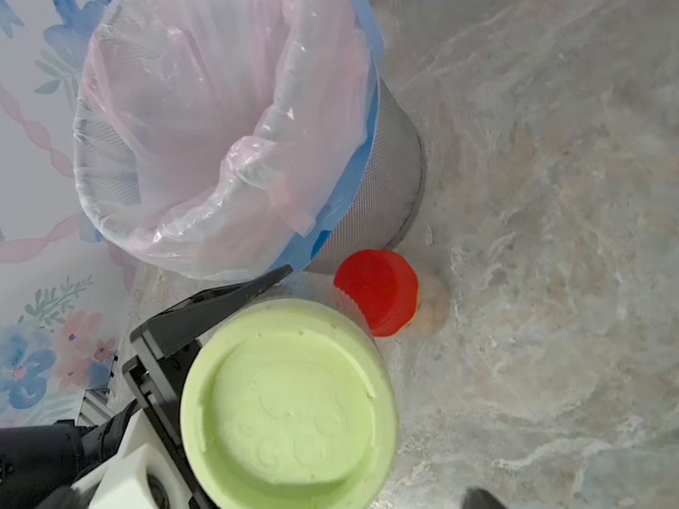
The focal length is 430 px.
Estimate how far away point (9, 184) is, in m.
0.675
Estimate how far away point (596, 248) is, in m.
0.381
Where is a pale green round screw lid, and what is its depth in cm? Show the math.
Pixel: (289, 413)
Edge pixels: (185, 451), (390, 387)
Size in the image = sqrt((390 - 185)^2 + (451 - 387)^2) = 215 px
Real size: about 7.6 cm
Distance = focal length * real size / size in the image = 430 * 7.6 / 215 = 15.2 cm
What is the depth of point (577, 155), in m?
0.400
